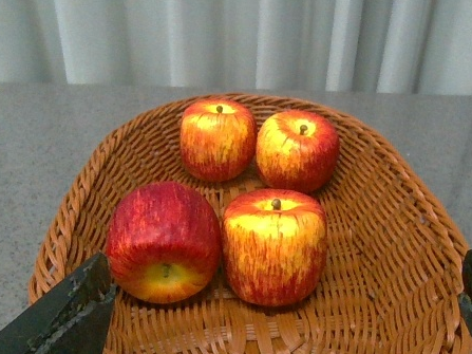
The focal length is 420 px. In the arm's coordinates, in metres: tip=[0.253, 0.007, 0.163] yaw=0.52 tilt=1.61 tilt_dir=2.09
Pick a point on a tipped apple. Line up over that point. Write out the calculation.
Tipped apple: at (164, 242)
Where the gripper would land: below the image
Error right in the image ≈ -0.047 m
Error up in the image ≈ 0.104 m
Image right, in the arm's axes = (cos(yaw), sin(yaw)) = (cos(0.52), sin(0.52)) = (0.868, 0.497)
Image up, in the arm's axes = (-sin(yaw), cos(yaw)) = (-0.497, 0.868)
Move = error right * image right + error up * image up = -0.047 * (0.868, 0.497) + 0.104 * (-0.497, 0.868) = (-0.092, 0.067) m
New position = tip + move = (0.253, 0.007) + (-0.092, 0.067) = (0.161, 0.074) m
Length of the move = sqrt((-0.092)^2 + 0.067^2) = 0.114 m
Lined up to begin with (within 0.02 m)? 0.114 >= 0.02, so no
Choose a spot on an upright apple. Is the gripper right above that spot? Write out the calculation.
Upright apple: at (275, 245)
Where the gripper would land: below the image
Error right in the image ≈ 0.013 m
Error up in the image ≈ 0.110 m
Image right, in the arm's axes = (cos(yaw), sin(yaw)) = (cos(0.52), sin(0.52)) = (0.868, 0.497)
Image up, in the arm's axes = (-sin(yaw), cos(yaw)) = (-0.497, 0.868)
Move = error right * image right + error up * image up = 0.013 * (0.868, 0.497) + 0.110 * (-0.497, 0.868) = (-0.043, 0.102) m
New position = tip + move = (0.253, 0.007) + (-0.043, 0.102) = (0.210, 0.109) m
Length of the move = sqrt((-0.043)^2 + 0.102^2) = 0.111 m
Lined up (within 0.02 m)? 0.111 >= 0.02, so no
